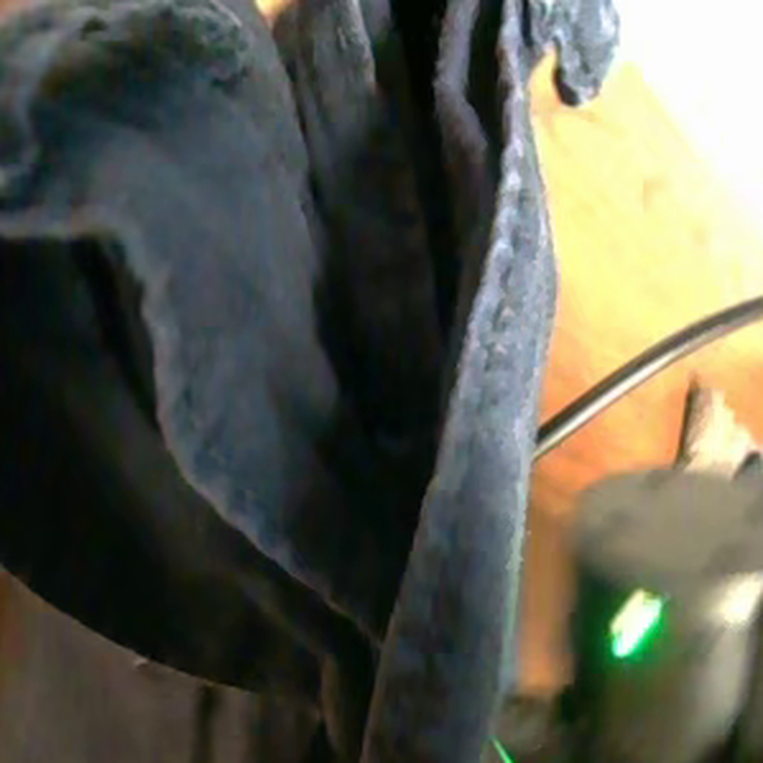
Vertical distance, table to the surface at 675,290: 0.00 m
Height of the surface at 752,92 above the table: 0.06 m
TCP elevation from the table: 0.21 m
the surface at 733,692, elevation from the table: 0.21 m
